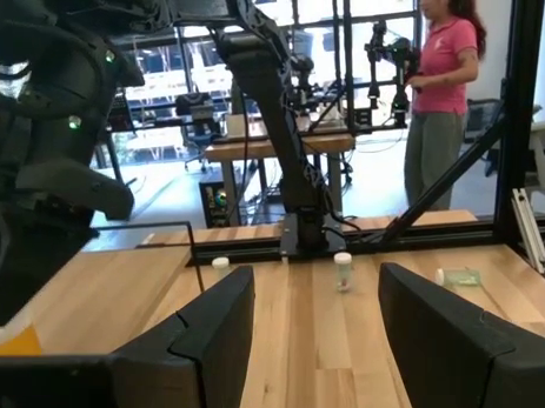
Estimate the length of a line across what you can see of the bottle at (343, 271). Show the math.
Actual size: about 6.6 cm
Edge pixels: (343, 253), (343, 292)
Size in the image = 292 - 253 = 39 px
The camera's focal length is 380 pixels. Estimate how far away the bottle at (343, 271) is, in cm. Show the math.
Distance from the camera = focal length * actual size / size in the image = 380 * 6.6 / 39 = 64.3 cm
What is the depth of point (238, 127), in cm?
215.8
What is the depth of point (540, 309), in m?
0.527
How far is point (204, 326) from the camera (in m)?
0.069
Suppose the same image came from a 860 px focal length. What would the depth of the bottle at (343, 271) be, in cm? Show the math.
Distance from the camera = focal length * actual size / size in the image = 860 * 6.6 / 39 = 145.5 cm
